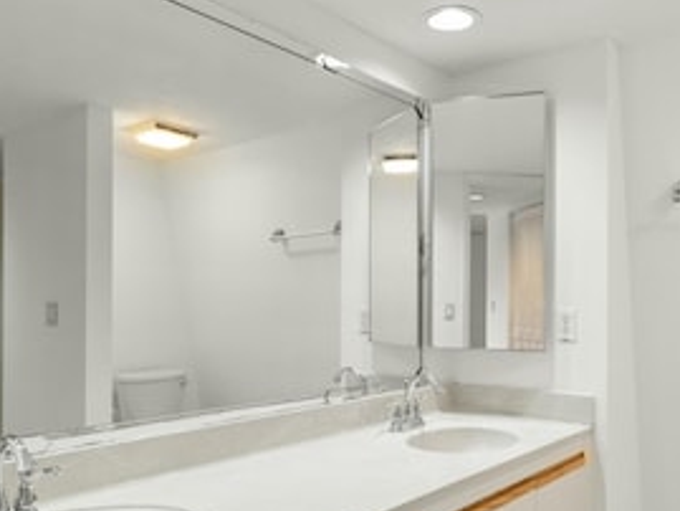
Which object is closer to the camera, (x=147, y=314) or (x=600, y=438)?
(x=147, y=314)

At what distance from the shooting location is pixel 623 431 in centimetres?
225

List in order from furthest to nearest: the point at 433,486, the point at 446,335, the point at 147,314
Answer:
the point at 446,335, the point at 147,314, the point at 433,486

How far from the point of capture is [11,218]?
55.1 inches

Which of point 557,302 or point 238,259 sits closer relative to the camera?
point 238,259

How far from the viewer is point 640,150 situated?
7.85ft

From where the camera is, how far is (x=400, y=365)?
2.41 meters

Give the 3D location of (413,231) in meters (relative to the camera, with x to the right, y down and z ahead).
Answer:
(0.29, -0.08, 2.45)

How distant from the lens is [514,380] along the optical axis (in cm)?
239

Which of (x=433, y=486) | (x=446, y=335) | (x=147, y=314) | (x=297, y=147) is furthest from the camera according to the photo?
(x=446, y=335)

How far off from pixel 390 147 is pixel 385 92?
20 centimetres

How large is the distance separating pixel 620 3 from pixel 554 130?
471 millimetres

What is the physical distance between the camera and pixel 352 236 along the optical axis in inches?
87.5

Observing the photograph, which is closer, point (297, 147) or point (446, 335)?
point (297, 147)

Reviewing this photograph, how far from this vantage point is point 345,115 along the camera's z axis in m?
2.19

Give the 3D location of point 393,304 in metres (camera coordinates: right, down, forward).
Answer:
(0.21, 0.20, 2.37)

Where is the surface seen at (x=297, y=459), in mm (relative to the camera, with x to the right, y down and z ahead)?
(-113, 561, 1688)

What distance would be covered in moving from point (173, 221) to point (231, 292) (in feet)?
0.89

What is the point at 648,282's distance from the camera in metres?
2.37

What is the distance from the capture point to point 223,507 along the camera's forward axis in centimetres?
126

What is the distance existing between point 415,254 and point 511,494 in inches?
40.6

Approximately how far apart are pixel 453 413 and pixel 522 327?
449 millimetres

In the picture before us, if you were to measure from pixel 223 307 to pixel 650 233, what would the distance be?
1.62m
